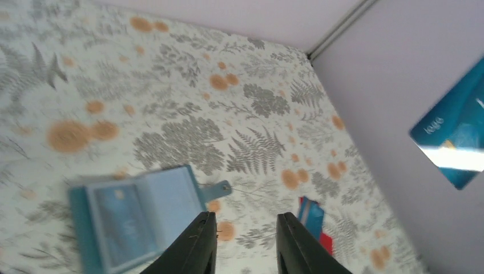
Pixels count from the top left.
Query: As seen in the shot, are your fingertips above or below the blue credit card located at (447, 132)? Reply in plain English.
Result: In the shot, the fingertips are below the blue credit card located at (447, 132).
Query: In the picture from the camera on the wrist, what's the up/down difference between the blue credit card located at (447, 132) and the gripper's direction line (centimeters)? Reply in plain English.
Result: It's 1.5cm up.
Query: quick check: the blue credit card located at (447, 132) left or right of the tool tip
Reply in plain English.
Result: The answer is right.
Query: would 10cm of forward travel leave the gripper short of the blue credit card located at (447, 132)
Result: No
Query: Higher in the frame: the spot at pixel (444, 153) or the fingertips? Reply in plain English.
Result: The spot at pixel (444, 153) is higher in the frame.
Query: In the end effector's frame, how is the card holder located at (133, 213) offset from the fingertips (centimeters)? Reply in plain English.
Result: It's 13.2cm left, 13.3cm down and 15.0cm forward in the gripper's frame.
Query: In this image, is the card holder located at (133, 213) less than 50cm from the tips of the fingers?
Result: Yes
